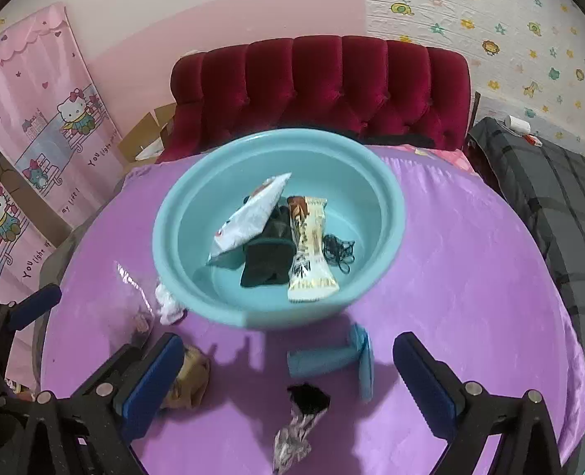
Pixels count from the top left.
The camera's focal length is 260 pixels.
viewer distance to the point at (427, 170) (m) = 0.382
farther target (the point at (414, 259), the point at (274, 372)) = point at (414, 259)
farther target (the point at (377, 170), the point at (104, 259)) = point at (104, 259)
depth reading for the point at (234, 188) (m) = 0.352
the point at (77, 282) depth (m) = 0.327
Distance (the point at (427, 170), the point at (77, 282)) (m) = 0.642
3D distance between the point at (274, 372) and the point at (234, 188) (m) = 0.247
